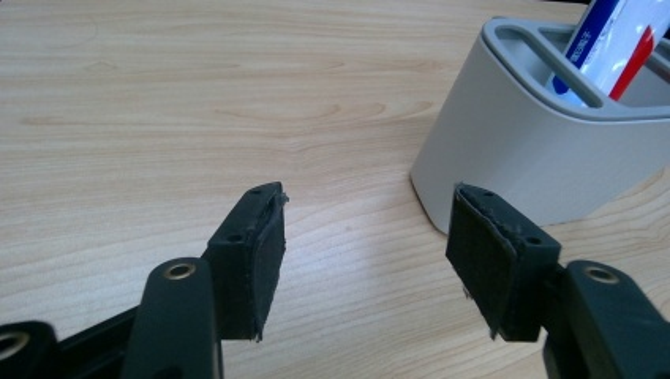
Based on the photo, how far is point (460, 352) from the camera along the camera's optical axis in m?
0.185

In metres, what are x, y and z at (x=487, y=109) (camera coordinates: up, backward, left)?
(0.040, -0.169, -0.075)

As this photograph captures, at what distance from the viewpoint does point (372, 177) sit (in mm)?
248

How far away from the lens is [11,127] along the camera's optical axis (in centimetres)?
21.2

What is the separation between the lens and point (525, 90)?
146mm

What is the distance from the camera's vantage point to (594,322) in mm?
53

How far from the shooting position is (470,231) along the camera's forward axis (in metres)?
0.087

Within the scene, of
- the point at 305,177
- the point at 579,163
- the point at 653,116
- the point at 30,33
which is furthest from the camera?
the point at 30,33

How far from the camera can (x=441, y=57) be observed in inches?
14.72

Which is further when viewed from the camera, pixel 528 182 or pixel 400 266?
pixel 400 266

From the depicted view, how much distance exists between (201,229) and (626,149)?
228 millimetres

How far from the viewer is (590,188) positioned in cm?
20.7

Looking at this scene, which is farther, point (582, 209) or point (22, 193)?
point (582, 209)

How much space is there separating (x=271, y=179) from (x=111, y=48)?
7.16 inches

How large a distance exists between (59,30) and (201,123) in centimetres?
15.3

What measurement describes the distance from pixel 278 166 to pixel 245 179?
25mm

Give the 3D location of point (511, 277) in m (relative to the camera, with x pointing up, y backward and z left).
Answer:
(-0.018, -0.071, -0.037)

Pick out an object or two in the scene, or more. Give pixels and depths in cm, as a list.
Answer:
- tube (617, 41): 18.0 cm
- holder (539, 150): 15.7 cm
